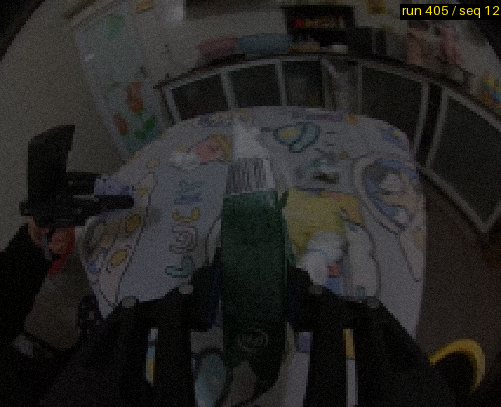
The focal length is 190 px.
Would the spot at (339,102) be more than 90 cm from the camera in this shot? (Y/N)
Y
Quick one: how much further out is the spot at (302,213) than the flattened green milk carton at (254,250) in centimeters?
The extra depth of the spot at (302,213) over the flattened green milk carton at (254,250) is 16.7 cm.
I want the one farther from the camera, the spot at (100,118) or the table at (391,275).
Seen from the camera, of the spot at (100,118) and the table at (391,275) the further one is the spot at (100,118).
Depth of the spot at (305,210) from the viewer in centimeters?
The distance from the camera to the spot at (305,210) is 26.5 cm.
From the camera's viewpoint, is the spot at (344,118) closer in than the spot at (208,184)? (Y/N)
N
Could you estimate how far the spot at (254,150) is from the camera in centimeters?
Seen from the camera, the spot at (254,150) lies at a depth of 10.1 cm.
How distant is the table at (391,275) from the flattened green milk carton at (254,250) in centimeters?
The distance from the flattened green milk carton at (254,250) to the table at (391,275) is 22.1 cm.
